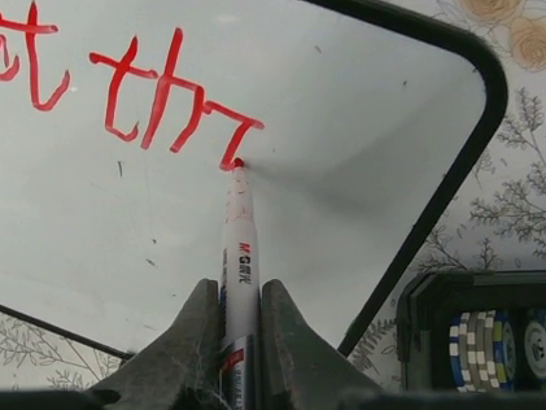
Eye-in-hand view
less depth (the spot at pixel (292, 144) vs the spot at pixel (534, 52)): the spot at pixel (292, 144)
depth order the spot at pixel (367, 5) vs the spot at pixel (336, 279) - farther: the spot at pixel (336, 279)
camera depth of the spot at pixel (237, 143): 0.18 metres
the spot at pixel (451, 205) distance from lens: 0.33 metres
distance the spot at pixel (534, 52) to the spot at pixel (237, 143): 0.24 metres
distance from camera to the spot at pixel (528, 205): 0.33 metres
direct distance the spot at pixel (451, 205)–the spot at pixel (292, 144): 0.18 metres
